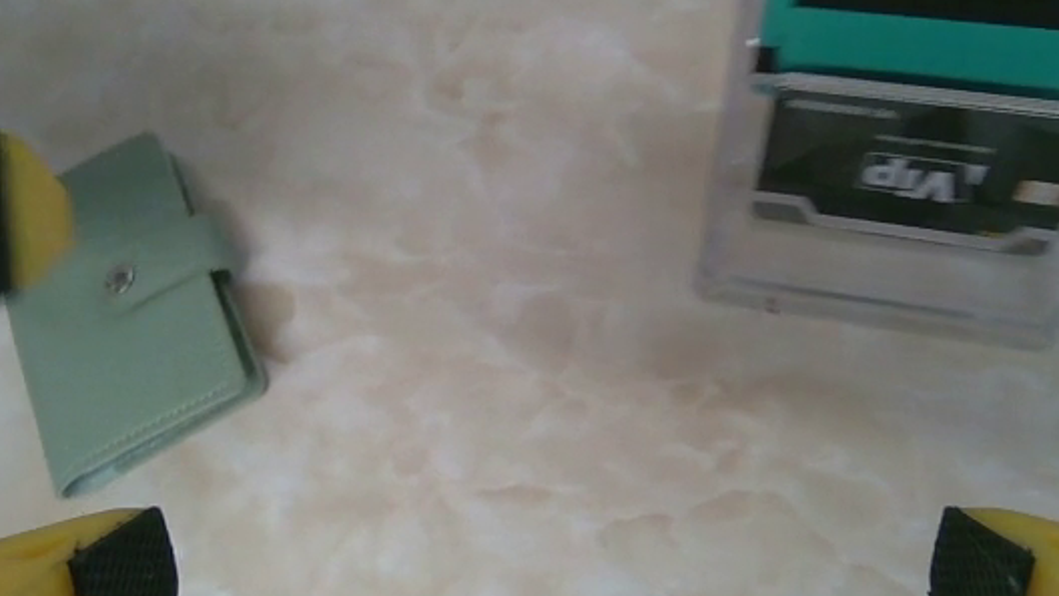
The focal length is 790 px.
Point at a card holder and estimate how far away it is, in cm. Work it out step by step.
Position in the image: (133, 342)
Endpoints: (14, 340), (229, 283)
Apparent span = √((229 − 14)² + (340 − 283)²) = 222 px
Real span ≈ 7.9 cm
Depth = focal length × real span ÷ apparent span = 790 × 7.9 ÷ 222 = 28.1 cm
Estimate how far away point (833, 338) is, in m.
0.243
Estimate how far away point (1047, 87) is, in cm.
22.1
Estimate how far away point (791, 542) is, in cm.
22.7
